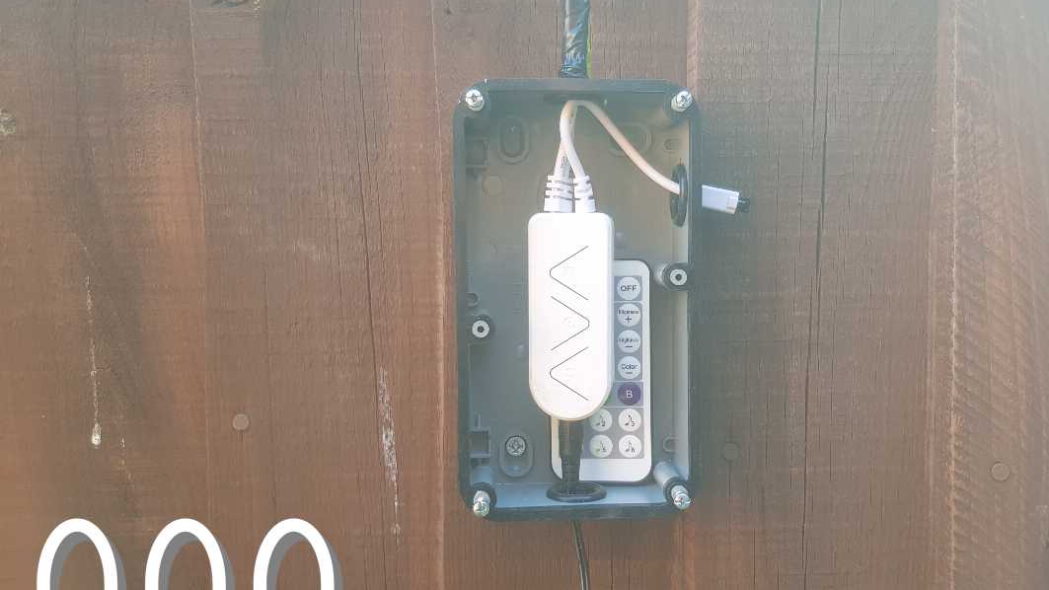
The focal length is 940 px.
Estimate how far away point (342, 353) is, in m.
0.367
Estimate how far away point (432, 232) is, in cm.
36.7
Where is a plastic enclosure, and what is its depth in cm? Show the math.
Pixel: (498, 278)
Edge pixels: (545, 516), (573, 79)
Size in pixels = sqrt((573 - 545)**2 + (516 - 79)**2) = 438 px
True size ~ 16.4 cm
Distance from the camera = focal length * true size / size in pixels = 940 * 16.4 / 438 = 35.2 cm
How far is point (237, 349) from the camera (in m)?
0.366
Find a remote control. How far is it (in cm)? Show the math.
Pixel: (627, 393)
Edge pixels: (608, 480), (638, 260)
Size in pixels = sqrt((638 - 608)**2 + (480 - 260)**2) = 222 px
True size ~ 8.3 cm
Distance from the camera = focal length * true size / size in pixels = 940 * 8.3 / 222 = 35.1 cm
